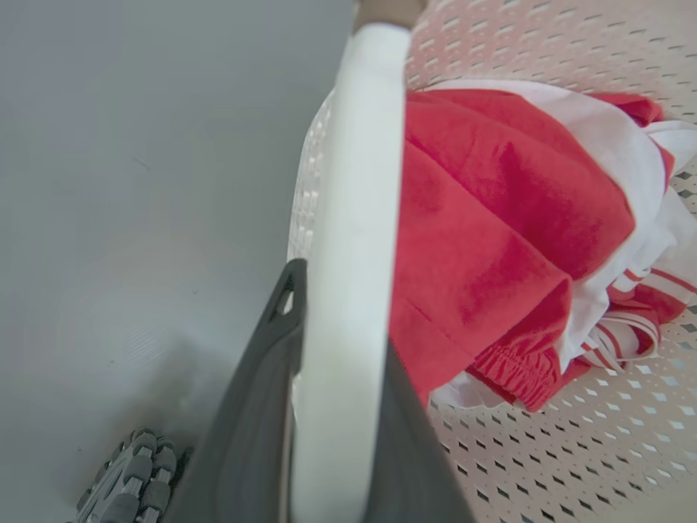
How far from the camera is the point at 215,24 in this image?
0.183m

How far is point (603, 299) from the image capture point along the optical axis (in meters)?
0.183

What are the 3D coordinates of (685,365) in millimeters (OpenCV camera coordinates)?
(197, 61, 222)

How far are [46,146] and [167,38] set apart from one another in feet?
0.287

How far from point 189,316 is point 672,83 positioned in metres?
0.276

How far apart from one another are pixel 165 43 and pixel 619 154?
223mm

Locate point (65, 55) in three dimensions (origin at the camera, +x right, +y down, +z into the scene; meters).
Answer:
(-0.147, -0.108, 0.162)

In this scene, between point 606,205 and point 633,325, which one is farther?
point 633,325

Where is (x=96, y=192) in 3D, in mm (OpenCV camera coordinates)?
(-137, -38, 178)

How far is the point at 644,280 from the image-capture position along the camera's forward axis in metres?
0.236

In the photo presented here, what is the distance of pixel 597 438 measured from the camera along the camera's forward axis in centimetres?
20.8

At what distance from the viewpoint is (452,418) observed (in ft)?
0.707

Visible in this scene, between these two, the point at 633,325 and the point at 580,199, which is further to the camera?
the point at 633,325

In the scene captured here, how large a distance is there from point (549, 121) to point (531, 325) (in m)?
0.081

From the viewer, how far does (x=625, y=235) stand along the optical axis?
5.92 inches

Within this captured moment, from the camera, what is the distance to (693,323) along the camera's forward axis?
228mm

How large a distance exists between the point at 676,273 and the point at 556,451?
0.432ft

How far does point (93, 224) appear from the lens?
0.180 metres

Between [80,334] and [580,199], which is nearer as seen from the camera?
[580,199]

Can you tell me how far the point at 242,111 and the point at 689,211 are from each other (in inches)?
10.72

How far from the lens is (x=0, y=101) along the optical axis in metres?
0.156
